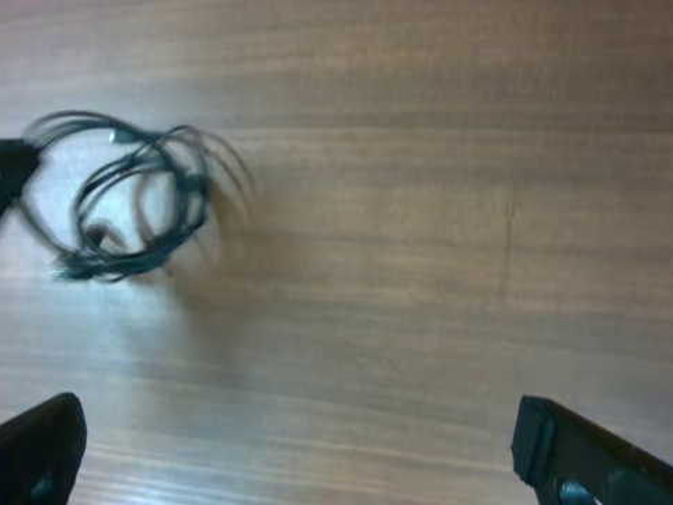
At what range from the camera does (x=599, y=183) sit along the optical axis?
36.6 cm

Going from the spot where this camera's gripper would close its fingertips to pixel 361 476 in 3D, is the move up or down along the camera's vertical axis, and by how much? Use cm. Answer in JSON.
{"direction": "down", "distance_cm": 14.6}

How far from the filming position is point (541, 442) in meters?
0.091

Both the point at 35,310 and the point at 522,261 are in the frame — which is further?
the point at 35,310

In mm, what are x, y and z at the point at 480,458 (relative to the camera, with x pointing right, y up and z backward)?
(110, -159, -358)

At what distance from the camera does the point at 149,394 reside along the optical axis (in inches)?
15.80

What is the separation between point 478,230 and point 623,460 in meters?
0.317

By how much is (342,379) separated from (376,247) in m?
0.113

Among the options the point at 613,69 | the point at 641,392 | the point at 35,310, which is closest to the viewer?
the point at 641,392

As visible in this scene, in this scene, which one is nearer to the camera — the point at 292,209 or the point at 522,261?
the point at 522,261

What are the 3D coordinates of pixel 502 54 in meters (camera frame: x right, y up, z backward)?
(0.138, 0.165, -0.386)

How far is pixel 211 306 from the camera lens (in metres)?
0.401

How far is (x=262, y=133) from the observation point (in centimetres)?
41.0

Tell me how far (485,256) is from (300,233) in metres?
0.154

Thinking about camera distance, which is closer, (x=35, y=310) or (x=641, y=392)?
(x=641, y=392)

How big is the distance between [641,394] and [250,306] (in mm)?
309

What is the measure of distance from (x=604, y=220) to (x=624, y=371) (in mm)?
113

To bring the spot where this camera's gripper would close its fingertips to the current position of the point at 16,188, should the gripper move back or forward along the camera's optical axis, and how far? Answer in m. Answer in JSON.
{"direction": "forward", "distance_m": 0.181}

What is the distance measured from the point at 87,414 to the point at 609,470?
449mm

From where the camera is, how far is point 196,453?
1.279 ft

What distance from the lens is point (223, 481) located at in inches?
15.13

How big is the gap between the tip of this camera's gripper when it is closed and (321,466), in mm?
314

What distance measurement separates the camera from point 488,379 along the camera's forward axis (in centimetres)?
36.3

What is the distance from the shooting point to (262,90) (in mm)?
414

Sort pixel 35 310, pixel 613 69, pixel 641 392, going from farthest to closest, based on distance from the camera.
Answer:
pixel 35 310, pixel 613 69, pixel 641 392

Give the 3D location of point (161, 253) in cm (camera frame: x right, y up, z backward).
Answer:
(-16.2, -0.1, -41.2)

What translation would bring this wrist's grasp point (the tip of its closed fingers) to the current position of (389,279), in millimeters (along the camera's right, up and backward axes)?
(49, 12, -287)
